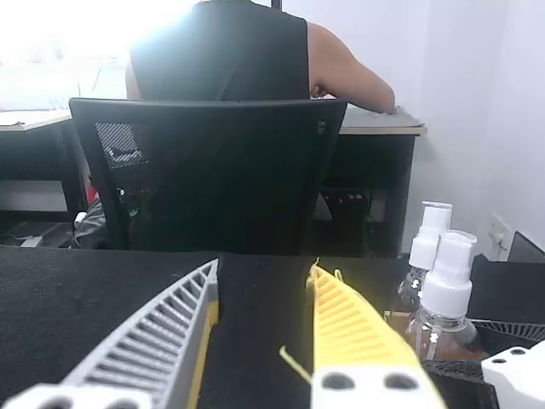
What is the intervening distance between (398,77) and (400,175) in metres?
0.421

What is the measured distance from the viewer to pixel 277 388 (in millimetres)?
286

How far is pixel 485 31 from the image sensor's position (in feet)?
4.754

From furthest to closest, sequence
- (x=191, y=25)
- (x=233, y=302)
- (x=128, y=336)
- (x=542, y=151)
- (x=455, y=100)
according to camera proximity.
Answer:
(x=455, y=100) → (x=542, y=151) → (x=191, y=25) → (x=233, y=302) → (x=128, y=336)

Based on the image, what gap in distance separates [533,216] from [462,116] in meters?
0.517

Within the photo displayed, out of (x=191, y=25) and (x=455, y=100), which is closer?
(x=191, y=25)

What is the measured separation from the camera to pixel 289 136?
2.166 ft

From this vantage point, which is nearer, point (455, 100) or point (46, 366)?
point (46, 366)

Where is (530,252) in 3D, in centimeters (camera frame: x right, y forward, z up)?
(85.3, 122.8, -16.9)

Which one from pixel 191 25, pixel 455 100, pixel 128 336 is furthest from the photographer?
pixel 455 100

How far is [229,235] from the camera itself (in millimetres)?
751

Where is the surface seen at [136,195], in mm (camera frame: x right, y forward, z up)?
(-234, 722, 7)

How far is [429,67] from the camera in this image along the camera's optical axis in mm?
1569

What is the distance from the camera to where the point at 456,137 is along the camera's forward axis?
1.582 m

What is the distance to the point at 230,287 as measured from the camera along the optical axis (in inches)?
16.01

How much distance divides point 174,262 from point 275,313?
0.488 ft

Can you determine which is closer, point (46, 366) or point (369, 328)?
point (369, 328)

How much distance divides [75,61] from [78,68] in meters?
0.032

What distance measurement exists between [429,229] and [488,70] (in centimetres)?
154.6

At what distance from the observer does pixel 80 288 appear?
0.405 metres

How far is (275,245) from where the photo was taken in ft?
2.545

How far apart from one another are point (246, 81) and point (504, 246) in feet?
3.829

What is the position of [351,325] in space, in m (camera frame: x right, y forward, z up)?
(0.023, 0.101, -0.033)
